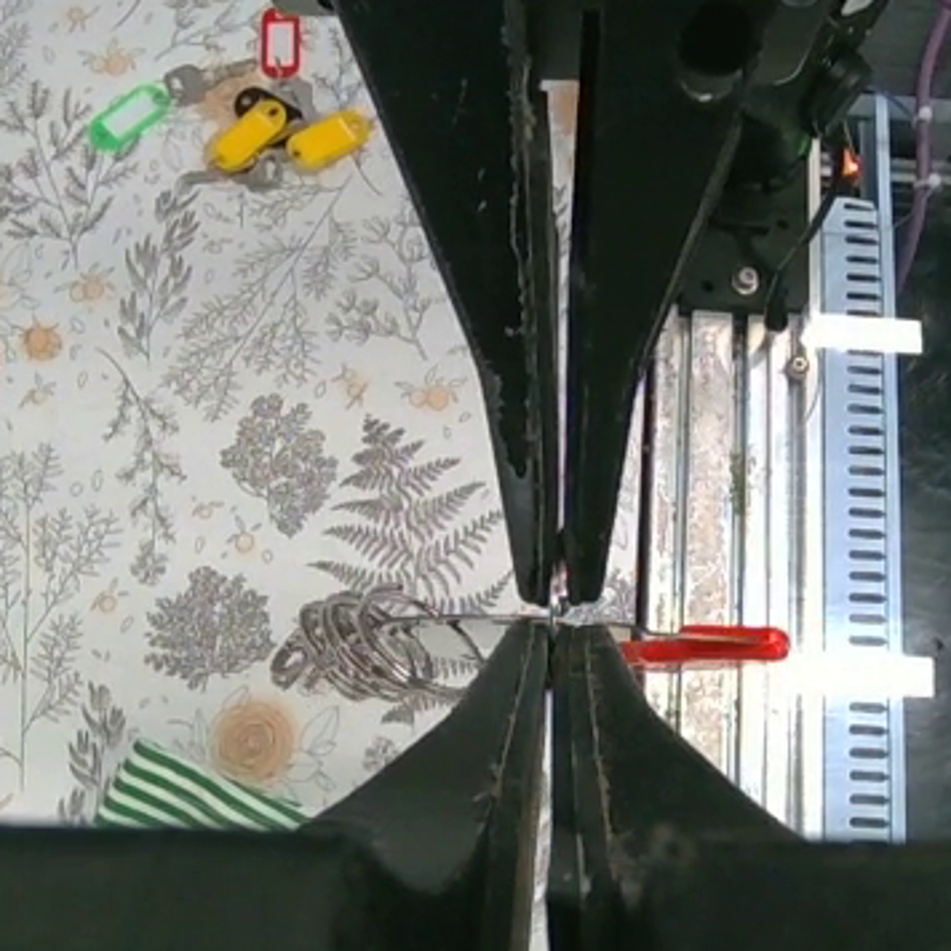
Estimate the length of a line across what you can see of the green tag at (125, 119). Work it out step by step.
Actual span ≈ 4.9 cm
Edge pixels: (95, 145), (163, 89)
Apparent span = √((163 - 95)² + (145 - 89)²) = 88 px
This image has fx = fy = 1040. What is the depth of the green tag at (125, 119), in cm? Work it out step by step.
Distance = focal length · actual span / apparent span = 1040 · 4.9 / 88 = 57.9 cm
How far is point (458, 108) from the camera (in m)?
0.102
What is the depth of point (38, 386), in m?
0.536
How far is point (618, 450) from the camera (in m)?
0.132
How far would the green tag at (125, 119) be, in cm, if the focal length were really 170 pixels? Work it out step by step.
Distance = focal length · actual span / apparent span = 170 · 4.9 / 88 = 9.5 cm
